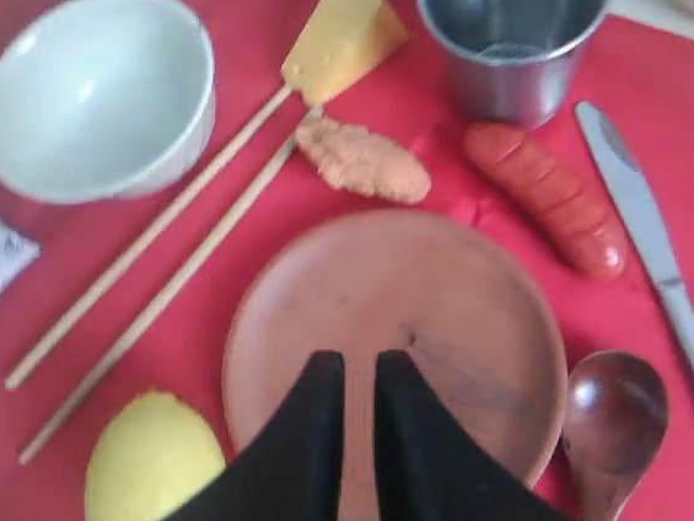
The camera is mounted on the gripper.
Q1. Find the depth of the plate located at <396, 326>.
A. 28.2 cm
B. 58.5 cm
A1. A. 28.2 cm

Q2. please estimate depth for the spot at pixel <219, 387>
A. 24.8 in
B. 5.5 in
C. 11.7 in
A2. C. 11.7 in

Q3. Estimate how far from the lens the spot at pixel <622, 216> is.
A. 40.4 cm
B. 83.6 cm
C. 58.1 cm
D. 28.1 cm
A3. D. 28.1 cm

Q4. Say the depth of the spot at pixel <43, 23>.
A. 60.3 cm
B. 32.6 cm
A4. B. 32.6 cm

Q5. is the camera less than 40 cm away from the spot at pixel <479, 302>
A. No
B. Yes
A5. B. Yes

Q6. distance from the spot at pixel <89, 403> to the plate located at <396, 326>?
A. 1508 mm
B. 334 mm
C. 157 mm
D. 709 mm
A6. C. 157 mm

